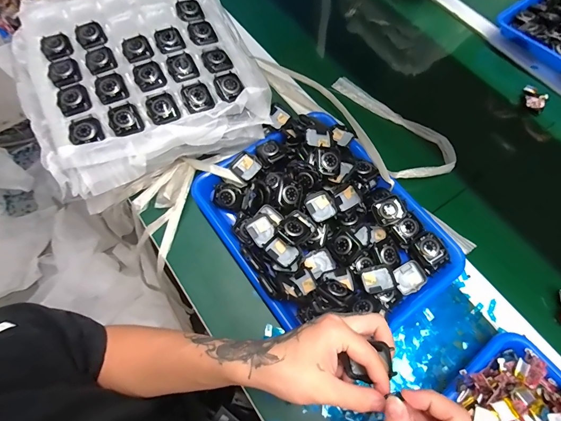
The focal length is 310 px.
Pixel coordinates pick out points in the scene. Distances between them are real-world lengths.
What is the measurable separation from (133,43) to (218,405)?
527 millimetres

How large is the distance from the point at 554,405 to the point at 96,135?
0.62 metres

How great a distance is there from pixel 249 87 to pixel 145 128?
150 millimetres

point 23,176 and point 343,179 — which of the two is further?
point 23,176

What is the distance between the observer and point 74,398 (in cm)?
27.2

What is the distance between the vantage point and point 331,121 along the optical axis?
1.629ft

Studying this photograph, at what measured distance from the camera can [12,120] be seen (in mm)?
1374

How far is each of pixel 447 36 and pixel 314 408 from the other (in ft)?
2.91

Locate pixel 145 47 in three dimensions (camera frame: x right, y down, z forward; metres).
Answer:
(-0.188, -0.229, 0.492)

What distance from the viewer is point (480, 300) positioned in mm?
388

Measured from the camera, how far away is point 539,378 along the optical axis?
31.3 centimetres

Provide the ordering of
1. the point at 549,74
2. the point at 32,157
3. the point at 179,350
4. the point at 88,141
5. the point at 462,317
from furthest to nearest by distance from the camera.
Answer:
the point at 32,157, the point at 549,74, the point at 88,141, the point at 462,317, the point at 179,350

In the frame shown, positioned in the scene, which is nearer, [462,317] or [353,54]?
[462,317]

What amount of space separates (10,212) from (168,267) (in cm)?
122.8

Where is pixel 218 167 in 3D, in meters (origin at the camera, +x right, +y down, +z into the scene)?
(-0.086, -0.060, 0.480)

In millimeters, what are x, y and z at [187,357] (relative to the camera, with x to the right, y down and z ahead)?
(-86, 141, 299)

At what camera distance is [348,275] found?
39.7 cm

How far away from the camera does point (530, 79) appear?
0.58m

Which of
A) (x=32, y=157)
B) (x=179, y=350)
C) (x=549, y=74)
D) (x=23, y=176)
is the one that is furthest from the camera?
(x=32, y=157)

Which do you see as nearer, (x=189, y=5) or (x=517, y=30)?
(x=189, y=5)

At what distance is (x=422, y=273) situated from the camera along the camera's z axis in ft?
1.31

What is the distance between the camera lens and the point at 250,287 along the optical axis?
0.43m

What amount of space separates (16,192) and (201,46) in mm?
1223
